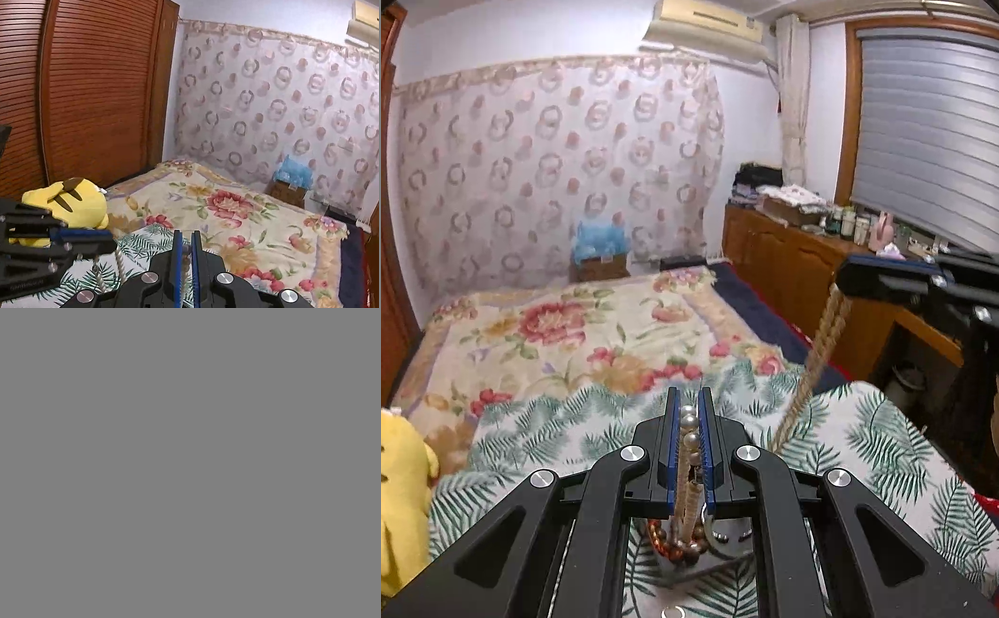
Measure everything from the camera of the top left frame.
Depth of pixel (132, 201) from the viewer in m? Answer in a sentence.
It's 0.98m away.
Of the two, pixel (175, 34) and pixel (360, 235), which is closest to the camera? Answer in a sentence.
Pixel (360, 235) is closest.
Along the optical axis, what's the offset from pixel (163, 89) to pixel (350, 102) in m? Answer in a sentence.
Depth difference is -0.72m.
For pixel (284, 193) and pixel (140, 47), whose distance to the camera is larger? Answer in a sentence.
Pixel (284, 193) is further.
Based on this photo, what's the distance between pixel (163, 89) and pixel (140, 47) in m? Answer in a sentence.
I get 1.01m.
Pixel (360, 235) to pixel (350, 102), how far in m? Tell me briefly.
Estimated: 1.16m.
